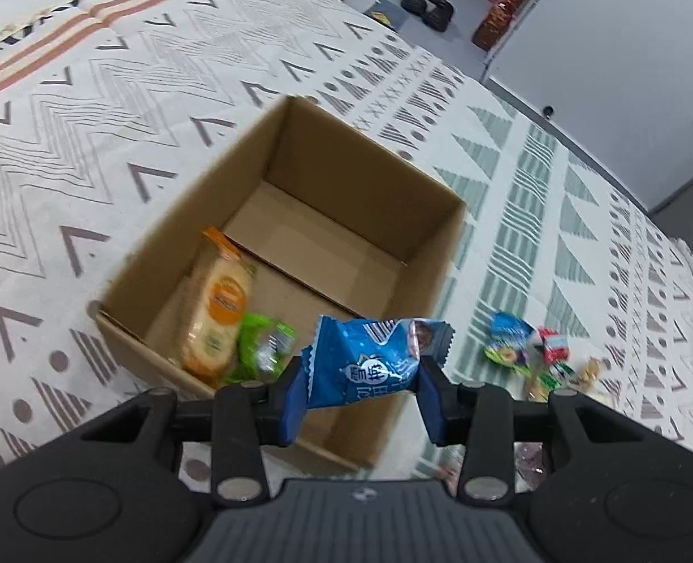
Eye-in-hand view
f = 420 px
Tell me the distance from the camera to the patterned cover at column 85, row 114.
31.8 centimetres
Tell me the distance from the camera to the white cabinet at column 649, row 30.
93.8 centimetres
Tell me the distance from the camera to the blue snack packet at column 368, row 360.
13.5 centimetres
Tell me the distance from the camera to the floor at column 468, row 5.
183.2 centimetres
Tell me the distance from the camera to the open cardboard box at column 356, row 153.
28.5 centimetres
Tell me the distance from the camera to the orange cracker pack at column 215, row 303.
24.8 centimetres
